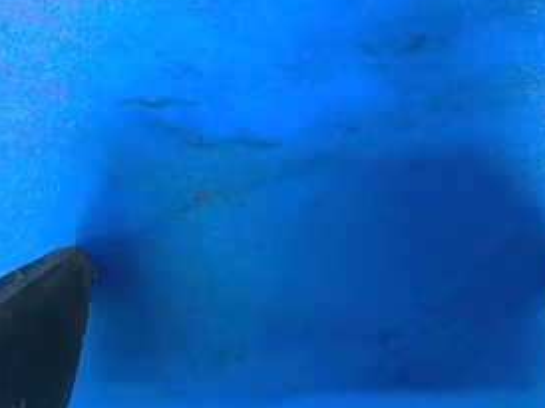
Point x=476, y=303 appears at a camera distance of 15 cm.
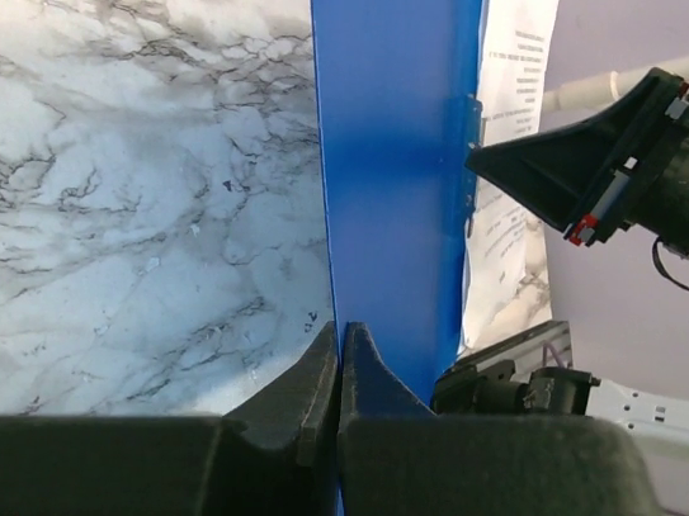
Point x=164, y=37 appears at a camera distance of 36 cm.
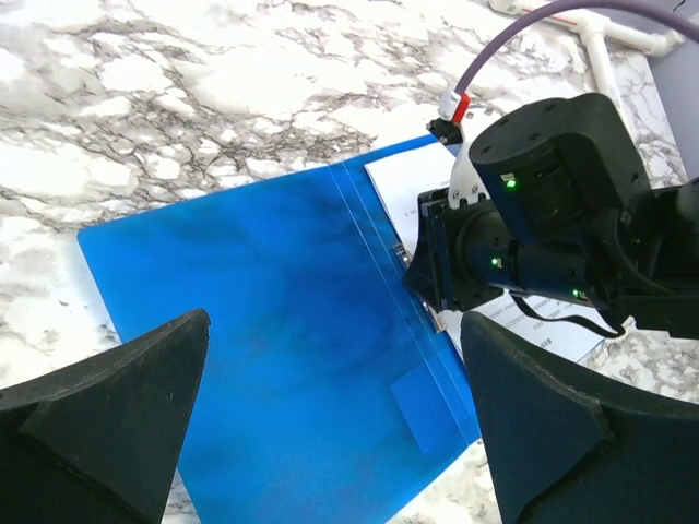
Point x=495, y=116 appears at a camera distance of 57 cm.
